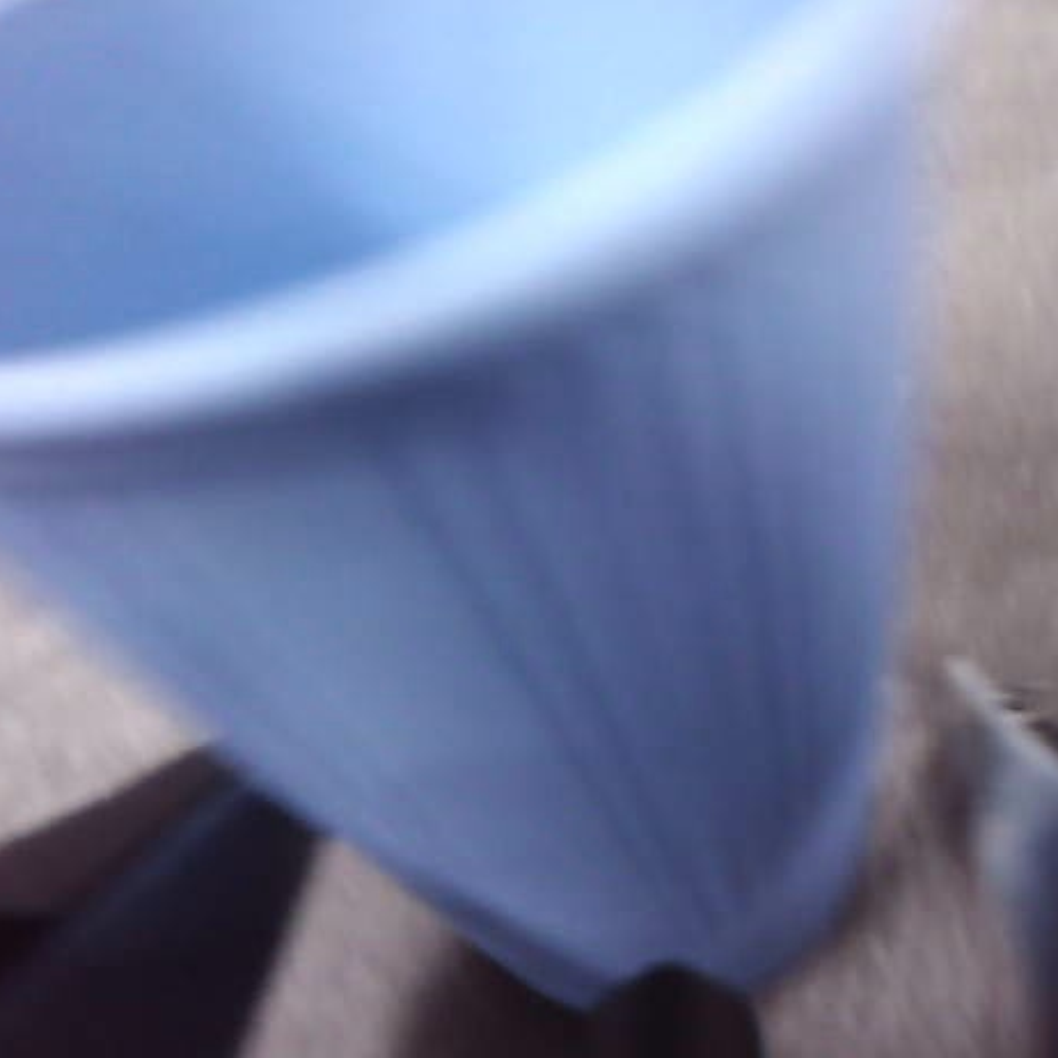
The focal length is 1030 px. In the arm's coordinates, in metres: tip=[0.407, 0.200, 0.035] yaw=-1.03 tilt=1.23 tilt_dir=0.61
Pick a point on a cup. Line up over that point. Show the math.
Cup: pixel (411, 337)
Where the gripper would land: (677, 790)
Gap right in the image: about -0.001 m
Gap up in the image: about -0.032 m, after correcting for the viewing angle (in raw pixels, the point is above the landing spot)
Image right, in the arm's axes = (cos(yaw), sin(yaw)) = (cos(-1.03), sin(-1.03)) = (0.515, -0.857)
Image up, in the arm's axes = (-sin(yaw), cos(yaw)) = (0.857, 0.515)
Move = gap right * image right + gap up * image up = -0.001 * (0.515, -0.857) + (-0.032) * (0.857, 0.515) = (-0.028, -0.016) m
Target = tip + move = (0.407, 0.200) + (-0.028, -0.016) = (0.379, 0.184) m
Length of the move = sqrt((-0.028)^2 + (-0.016)^2) = 0.032 m
Lined up before the move (within 0.02 m)? 0.032 >= 0.02, so no
